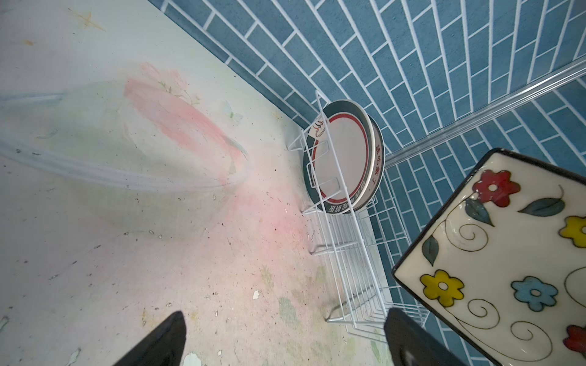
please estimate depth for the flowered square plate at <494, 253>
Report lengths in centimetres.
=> roughly 27.2 centimetres
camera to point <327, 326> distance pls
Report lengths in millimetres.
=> roughly 362 millimetres
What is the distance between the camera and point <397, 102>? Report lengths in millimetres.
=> roughly 561 millimetres
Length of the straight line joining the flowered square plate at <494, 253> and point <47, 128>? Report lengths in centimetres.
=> roughly 50.9 centimetres
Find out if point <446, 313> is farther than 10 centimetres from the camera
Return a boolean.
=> true
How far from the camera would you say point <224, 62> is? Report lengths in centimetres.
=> roughly 42.1 centimetres
